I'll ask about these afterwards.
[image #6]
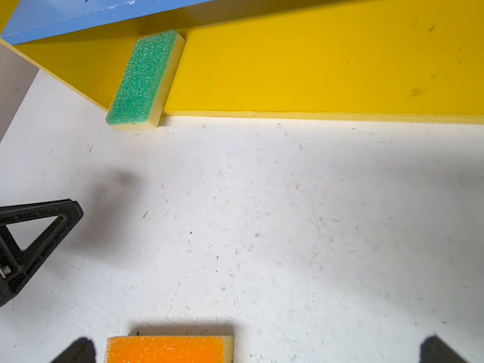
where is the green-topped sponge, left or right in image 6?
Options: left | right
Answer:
left
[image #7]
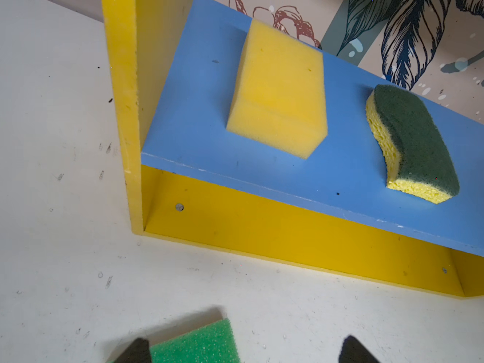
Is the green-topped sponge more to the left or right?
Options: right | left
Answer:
right
